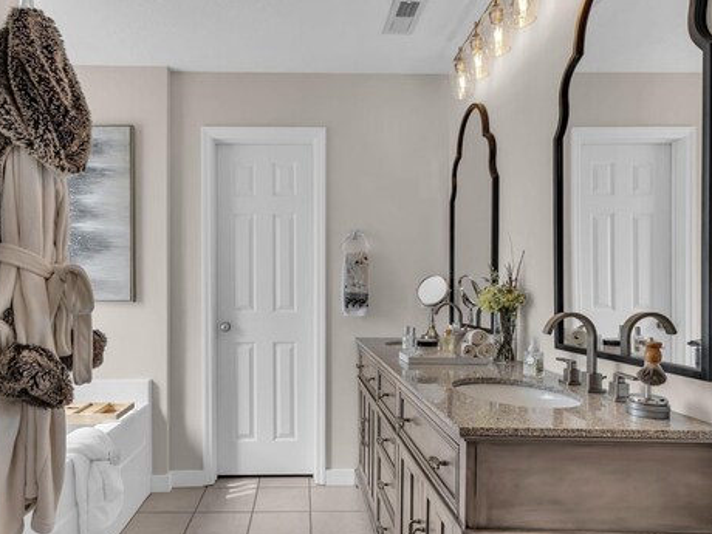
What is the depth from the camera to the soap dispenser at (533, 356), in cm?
186.4
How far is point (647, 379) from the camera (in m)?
1.208
